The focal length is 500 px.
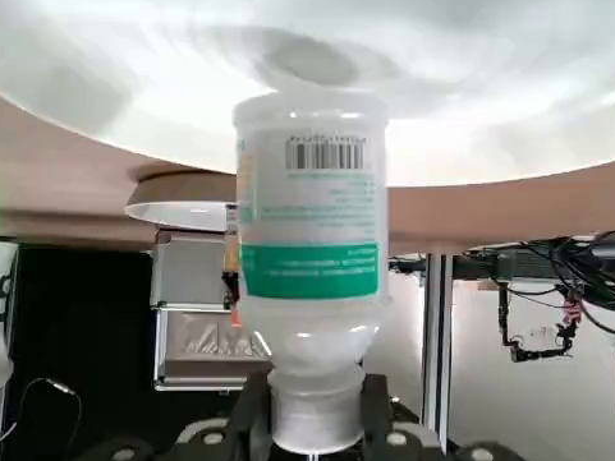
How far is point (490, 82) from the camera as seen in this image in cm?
14.6

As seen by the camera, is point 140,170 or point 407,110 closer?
point 407,110

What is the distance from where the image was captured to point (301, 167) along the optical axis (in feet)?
0.409

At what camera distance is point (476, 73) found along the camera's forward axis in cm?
14.1

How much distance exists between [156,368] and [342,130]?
908 mm

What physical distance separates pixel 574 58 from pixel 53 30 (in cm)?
13.0

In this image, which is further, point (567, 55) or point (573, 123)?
point (573, 123)

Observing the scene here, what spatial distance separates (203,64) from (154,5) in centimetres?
3.1

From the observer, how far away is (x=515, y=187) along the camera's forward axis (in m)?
0.308

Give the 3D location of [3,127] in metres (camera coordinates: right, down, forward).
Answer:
(-0.139, -0.047, 0.237)

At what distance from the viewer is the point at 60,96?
0.147 metres

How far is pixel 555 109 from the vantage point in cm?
14.9

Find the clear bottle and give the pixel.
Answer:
(311, 211)

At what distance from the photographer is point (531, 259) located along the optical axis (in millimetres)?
836

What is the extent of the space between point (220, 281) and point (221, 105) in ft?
2.036

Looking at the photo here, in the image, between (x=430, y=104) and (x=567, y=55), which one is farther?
(x=430, y=104)

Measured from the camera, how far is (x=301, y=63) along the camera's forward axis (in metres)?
0.146

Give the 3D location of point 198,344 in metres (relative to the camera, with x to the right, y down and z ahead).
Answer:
(-0.204, 0.216, 0.953)
